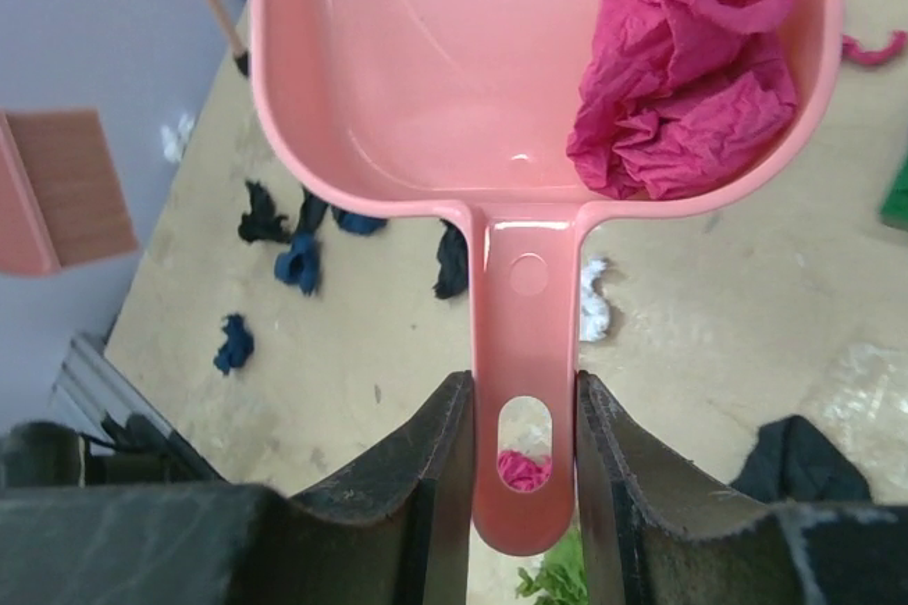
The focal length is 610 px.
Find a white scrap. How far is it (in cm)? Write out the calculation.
Location: (595, 309)
Endpoints: (595, 257), (595, 341)
Span in pixels = 341 - 257 = 84 px
Actual span ~ 5.4 cm
Depth = focal length * actual span / span in pixels = 610 * 5.4 / 84 = 39.2 cm
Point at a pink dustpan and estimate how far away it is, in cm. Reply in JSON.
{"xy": [419, 63], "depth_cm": 16.7}
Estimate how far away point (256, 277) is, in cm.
56.9
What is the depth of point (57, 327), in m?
0.711
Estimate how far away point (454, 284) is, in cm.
42.2
